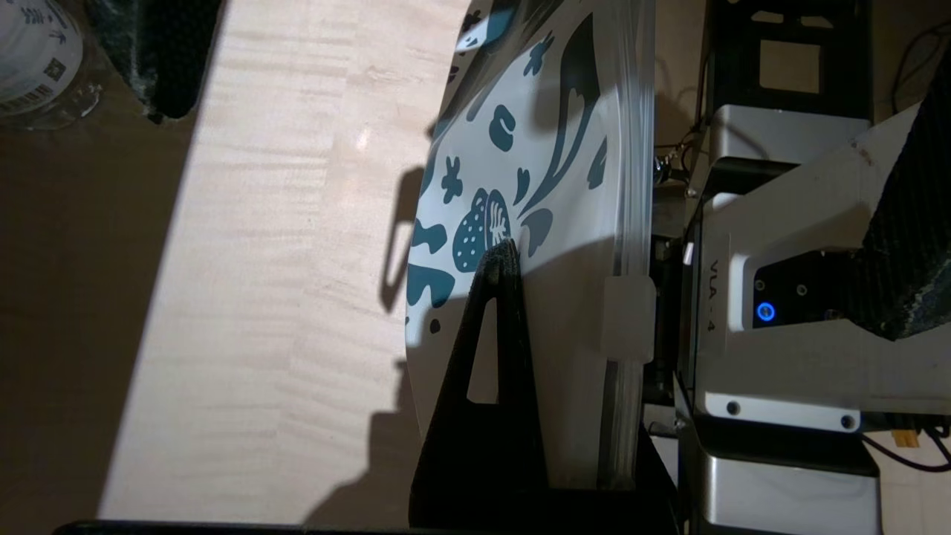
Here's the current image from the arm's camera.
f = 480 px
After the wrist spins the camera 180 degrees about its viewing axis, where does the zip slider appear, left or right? Left
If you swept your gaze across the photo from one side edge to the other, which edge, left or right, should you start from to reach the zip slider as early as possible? Right
